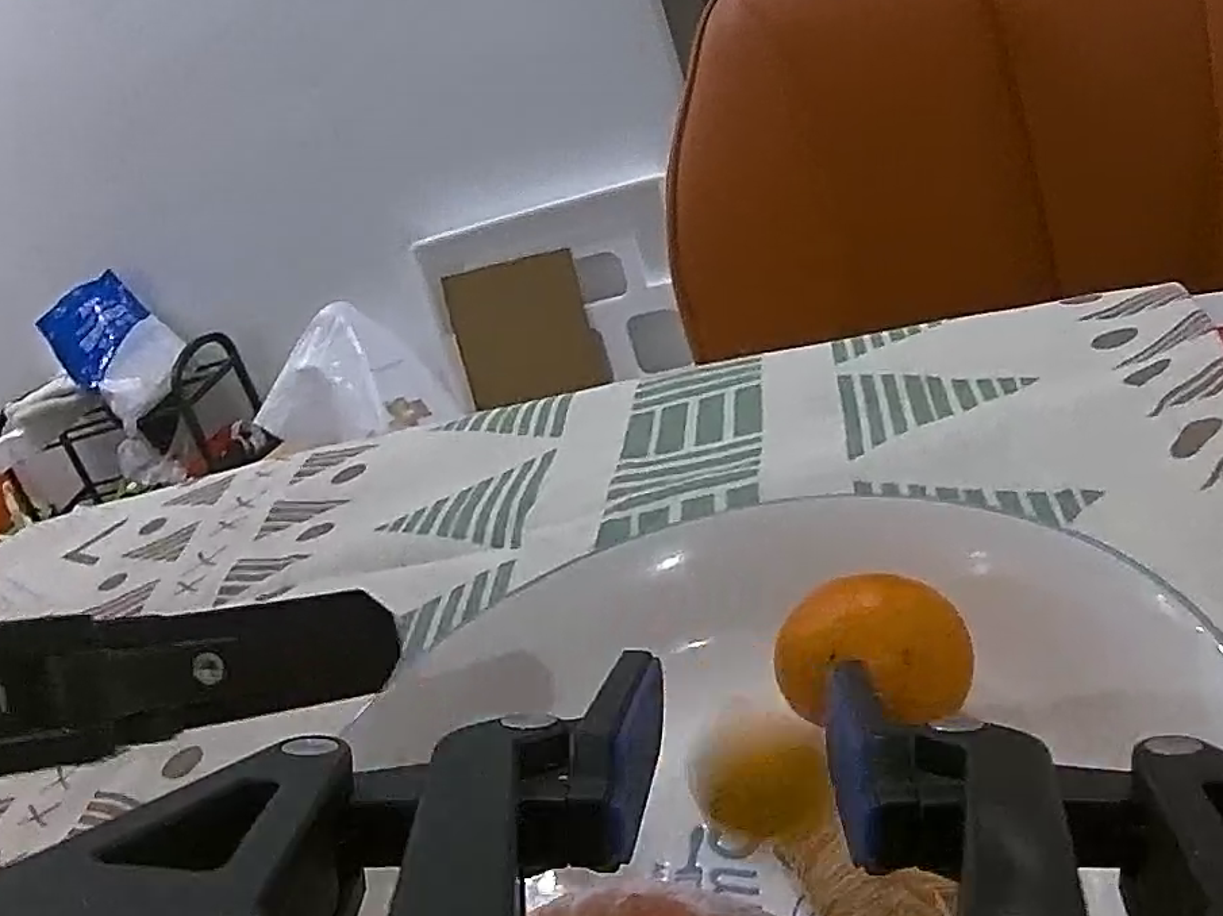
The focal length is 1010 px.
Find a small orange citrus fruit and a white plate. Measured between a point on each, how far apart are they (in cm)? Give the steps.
Small orange citrus fruit: pixel (893, 627), depth ≈ 20.9 cm
White plate: pixel (1088, 657), depth ≈ 20.2 cm
Gap in the image plane ≈ 4.2 cm
Depth gap = 20.9 - 20.2 = 0.7 cm
Distance = √(gap in the image plane² + depth gap²) = √(4.2² + 0.7²) = 4.3 cm
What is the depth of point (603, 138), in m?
1.589
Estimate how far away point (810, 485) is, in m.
0.328
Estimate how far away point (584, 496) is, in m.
0.362
